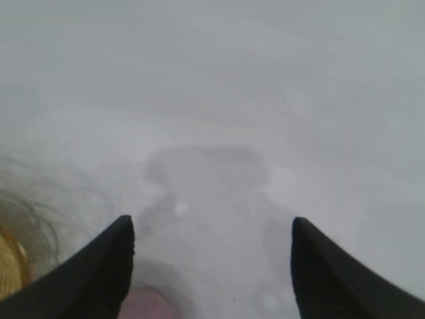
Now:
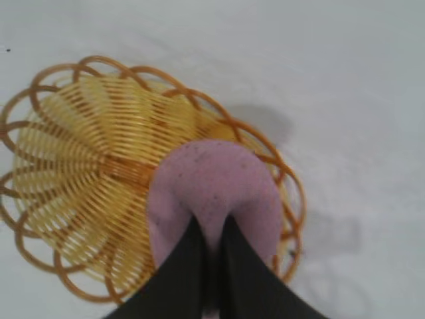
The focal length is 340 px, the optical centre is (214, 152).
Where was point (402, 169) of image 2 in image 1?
[142, 193]
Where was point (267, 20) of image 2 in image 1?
[5, 100]
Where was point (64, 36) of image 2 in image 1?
out of view
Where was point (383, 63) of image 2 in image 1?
[109, 111]
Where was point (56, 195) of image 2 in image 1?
out of view
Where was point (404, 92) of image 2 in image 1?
[131, 129]
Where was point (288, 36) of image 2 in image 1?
[25, 108]
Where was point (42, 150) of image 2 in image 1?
out of view
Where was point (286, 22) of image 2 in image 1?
[22, 97]
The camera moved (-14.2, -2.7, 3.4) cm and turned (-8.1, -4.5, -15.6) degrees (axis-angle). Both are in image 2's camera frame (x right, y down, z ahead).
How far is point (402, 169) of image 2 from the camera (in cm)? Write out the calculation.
Same point in image 1: (142, 193)
Lens distortion: small
With the camera's turn undone = (142, 193) rotated by (8.1, 4.5, 15.6) degrees = (168, 128)
Parallax in x = 168 − 402 = -234 px
Pixels from centre = 168 − 214 = -46 px
Depth = (focal length × move right − pixels from centre × move ahead) ÷ parallax = (340 × (-14.2) − (-46) × 3.4) ÷ (-234) = (-4828 − (-156.4)) ÷ (-234) = -4671.6 ÷ (-234) = 20.0 cm
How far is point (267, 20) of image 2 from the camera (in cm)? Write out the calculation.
Same point in image 1: (5, 100)
Lens distortion: small
With the camera's turn undone = (5, 100) rotated by (8.1, 4.5, 15.6) degrees = (60, 2)
Parallax in x = 60 − 267 = -207 px
Pixels from centre = 60 − 214 = -154 px
Depth = (focal length × move right − pixels from centre × move ahead) ÷ parallax = (340 × (-14.2) − (-154) × 3.4) ÷ (-207) = (-4828 − (-523.6)) ÷ (-207) = -4304.4 ÷ (-207) = 20.8 cm
